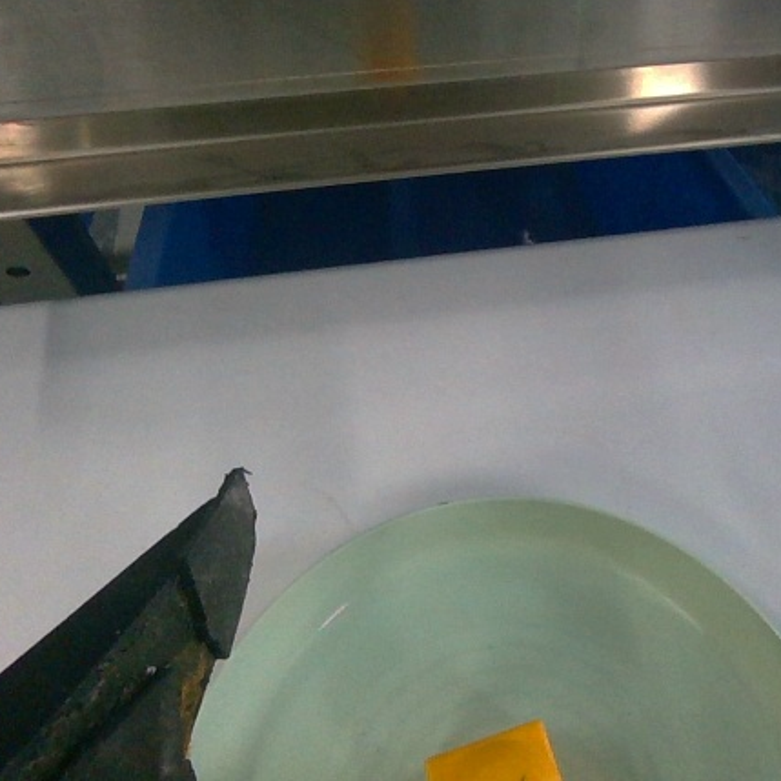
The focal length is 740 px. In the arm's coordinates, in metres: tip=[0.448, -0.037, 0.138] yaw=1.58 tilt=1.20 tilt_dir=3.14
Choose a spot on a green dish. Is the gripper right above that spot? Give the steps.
Green dish: pixel (650, 636)
Where the gripper would land: (516, 737)
Gap right in the image ≈ 0.041 m
Gap up in the image ≈ 0.027 m
Image right, in the arm's axes = (cos(yaw), sin(yaw)) = (cos(1.58), sin(1.58)) = (-0.009, 1.000)
Image up, in the arm's axes = (-sin(yaw), cos(yaw)) = (-1.000, -0.009)
Move = gap right × image right + gap up × image up = 0.041 × (-0.009, 1.000) + 0.027 × (-1.000, -0.009) = (-0.027, 0.041) m
New position = tip + move = (0.448, -0.037) + (-0.027, 0.041) = (0.421, 0.004) m
Length of the move = √((-0.027)² + 0.041²) = 0.049 m
Lined up (within 0.02 m)? 0.049 ≥ 0.02, so no
